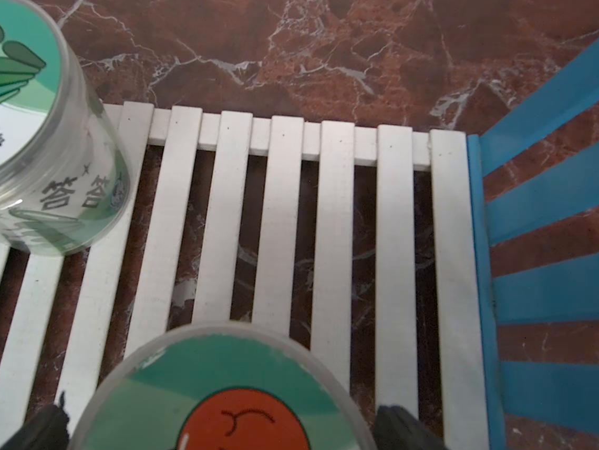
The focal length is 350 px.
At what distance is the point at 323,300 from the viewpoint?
0.626 ft

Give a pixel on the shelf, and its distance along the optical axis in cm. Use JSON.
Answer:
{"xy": [338, 206], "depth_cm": 20.7}

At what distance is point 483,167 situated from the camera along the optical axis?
0.742ft

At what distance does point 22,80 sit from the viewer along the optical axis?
4.20 inches

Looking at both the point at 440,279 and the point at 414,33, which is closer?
the point at 440,279

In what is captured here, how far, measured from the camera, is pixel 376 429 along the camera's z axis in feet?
0.349

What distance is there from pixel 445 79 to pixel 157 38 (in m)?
0.203

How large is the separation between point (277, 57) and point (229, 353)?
8.38 inches

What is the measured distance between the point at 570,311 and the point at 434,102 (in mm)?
143

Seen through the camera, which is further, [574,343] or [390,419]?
[574,343]

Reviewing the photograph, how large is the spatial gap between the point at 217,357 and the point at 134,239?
0.132 meters

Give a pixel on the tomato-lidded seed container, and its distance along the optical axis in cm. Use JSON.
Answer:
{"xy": [235, 446], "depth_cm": 8.8}

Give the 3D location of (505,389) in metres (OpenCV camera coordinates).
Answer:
(0.091, 0.071, 0.191)

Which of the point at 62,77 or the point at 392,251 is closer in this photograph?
the point at 62,77

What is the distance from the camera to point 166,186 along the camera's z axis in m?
0.193

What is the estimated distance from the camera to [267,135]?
215 millimetres

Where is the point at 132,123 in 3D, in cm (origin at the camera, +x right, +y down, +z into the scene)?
(-10.2, -5.8, 19.9)

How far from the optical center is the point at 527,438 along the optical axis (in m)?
0.209

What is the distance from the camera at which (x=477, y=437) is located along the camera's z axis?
18.6cm
